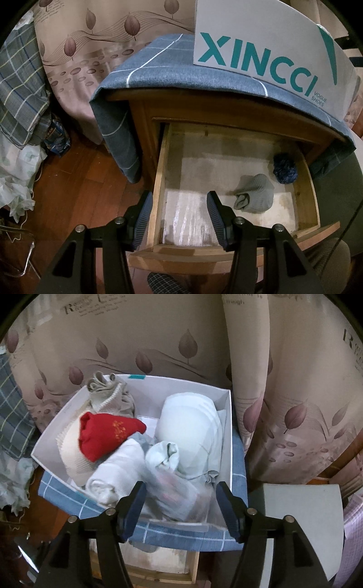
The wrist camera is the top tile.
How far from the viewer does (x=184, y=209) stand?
269mm

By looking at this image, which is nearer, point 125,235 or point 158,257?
point 125,235

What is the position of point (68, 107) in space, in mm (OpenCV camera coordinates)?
(-494, -211, 449)

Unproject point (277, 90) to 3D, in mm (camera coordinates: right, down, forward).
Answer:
(106, -69, 110)

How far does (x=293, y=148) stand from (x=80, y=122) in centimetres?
91.8

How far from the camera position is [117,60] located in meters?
0.39

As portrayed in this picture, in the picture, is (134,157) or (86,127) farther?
(86,127)

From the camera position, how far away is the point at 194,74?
0.359 feet

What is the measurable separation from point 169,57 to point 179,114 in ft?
0.29

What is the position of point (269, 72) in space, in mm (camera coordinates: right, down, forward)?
(111, -100, 121)

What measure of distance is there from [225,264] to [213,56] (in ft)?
0.77

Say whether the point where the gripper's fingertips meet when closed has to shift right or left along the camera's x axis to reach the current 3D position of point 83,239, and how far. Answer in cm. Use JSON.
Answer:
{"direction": "left", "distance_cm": 5.2}

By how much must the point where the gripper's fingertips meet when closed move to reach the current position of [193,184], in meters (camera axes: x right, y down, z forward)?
(0.033, 0.030, 0.169)

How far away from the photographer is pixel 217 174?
1.026ft

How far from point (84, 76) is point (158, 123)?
1.493 ft

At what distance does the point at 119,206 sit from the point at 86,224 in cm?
18.9

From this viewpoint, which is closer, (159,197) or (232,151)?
(159,197)

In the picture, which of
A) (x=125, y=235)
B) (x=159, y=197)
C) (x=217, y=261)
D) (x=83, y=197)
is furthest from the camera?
(x=83, y=197)

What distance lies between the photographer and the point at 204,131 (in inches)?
14.70

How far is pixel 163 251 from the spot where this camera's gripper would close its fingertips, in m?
0.11

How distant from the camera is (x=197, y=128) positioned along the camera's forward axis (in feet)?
1.20

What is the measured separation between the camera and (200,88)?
0.11m

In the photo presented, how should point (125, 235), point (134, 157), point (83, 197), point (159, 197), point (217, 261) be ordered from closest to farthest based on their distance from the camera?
point (125, 235)
point (217, 261)
point (159, 197)
point (134, 157)
point (83, 197)

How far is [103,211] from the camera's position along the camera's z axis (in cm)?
49.8

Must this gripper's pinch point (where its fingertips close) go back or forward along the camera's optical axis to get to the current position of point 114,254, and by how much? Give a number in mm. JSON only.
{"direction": "back", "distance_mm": 83}

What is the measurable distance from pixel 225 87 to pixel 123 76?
0.10 m

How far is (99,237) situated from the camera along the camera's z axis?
0.06m
